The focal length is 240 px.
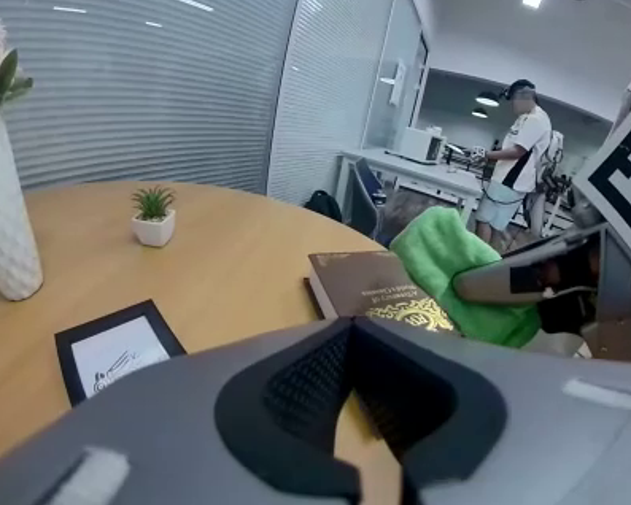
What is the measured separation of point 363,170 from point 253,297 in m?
0.83

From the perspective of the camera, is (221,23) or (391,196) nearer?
(221,23)

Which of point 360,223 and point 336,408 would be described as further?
point 360,223

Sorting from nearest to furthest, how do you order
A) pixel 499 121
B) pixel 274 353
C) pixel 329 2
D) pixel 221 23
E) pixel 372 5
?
pixel 274 353
pixel 221 23
pixel 329 2
pixel 372 5
pixel 499 121

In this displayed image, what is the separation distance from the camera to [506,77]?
2.19 meters

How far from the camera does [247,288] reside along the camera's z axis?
321mm

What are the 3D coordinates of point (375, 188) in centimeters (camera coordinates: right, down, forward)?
(29.6, -31.6, 112.7)

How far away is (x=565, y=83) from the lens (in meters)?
1.71

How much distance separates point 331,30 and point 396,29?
1.19 meters

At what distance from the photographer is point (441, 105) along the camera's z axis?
3117mm

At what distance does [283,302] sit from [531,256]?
0.27 meters

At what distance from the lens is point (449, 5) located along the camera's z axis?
202.8cm

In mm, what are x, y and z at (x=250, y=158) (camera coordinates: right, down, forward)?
(-290, -397, 979)

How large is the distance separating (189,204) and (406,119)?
327.1cm

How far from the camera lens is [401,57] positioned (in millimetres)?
1842

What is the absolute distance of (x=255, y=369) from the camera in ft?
0.25

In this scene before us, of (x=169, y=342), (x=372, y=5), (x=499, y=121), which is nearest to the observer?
(x=169, y=342)

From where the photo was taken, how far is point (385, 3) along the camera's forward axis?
1.18 m

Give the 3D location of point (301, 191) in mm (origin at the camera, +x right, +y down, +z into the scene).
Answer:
(-93, -368, 1429)

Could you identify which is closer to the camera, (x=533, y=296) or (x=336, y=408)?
(x=336, y=408)

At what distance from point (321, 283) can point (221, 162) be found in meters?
0.80

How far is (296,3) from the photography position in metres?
0.70

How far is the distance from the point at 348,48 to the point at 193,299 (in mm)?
1588
